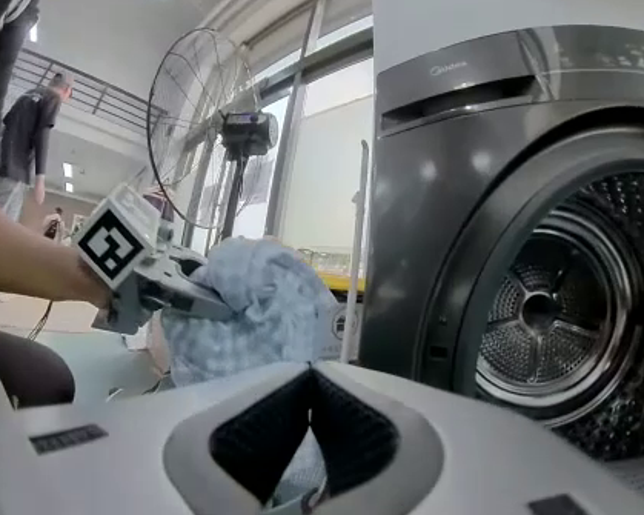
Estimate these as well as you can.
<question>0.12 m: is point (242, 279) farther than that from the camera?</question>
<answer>yep</answer>
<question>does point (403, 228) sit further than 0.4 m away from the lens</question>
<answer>nope</answer>
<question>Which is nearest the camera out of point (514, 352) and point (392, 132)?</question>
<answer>point (392, 132)</answer>
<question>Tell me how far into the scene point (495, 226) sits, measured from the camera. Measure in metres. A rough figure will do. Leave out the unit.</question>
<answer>0.19</answer>
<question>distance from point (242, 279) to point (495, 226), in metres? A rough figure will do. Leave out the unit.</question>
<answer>0.26</answer>
